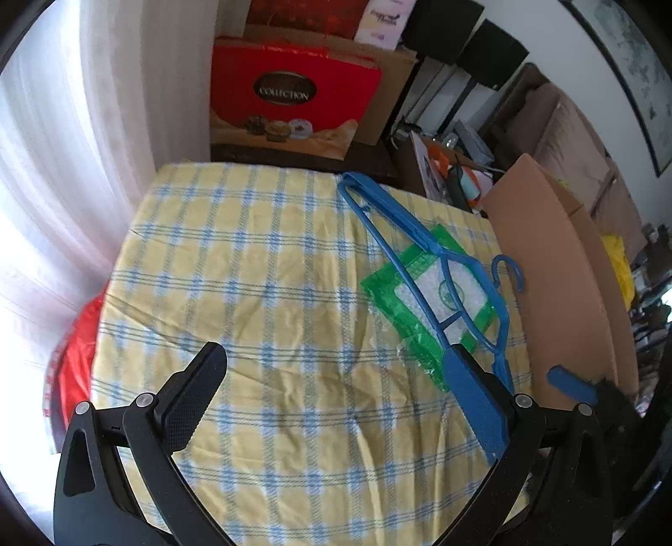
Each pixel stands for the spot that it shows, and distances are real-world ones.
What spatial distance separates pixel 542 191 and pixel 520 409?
0.296 metres

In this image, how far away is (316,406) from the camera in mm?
159

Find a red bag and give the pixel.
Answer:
[75, 348]

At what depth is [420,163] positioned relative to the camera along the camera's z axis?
54.3cm

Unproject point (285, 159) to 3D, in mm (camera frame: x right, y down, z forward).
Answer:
(-102, -237, 511)

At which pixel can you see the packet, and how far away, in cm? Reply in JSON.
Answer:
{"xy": [402, 311], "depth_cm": 20.3}

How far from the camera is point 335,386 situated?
16.9 cm

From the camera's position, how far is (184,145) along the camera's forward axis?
0.988ft

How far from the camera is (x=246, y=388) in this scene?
0.501ft

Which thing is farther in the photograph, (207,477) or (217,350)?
(207,477)

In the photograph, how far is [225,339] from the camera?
164 mm

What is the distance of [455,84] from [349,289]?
94.7 cm

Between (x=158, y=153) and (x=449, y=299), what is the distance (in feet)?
1.134

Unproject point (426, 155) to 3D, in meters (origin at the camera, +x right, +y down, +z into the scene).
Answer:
(0.247, -0.306, 0.608)

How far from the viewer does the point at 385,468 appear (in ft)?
0.478

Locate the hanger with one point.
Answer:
[402,219]

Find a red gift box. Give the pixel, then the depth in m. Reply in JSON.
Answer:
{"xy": [293, 97], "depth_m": 0.397}

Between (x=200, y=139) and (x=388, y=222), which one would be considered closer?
(x=388, y=222)

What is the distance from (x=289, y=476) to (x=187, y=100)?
42.2 centimetres

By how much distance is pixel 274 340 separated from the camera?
174mm

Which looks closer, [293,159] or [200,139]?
[200,139]
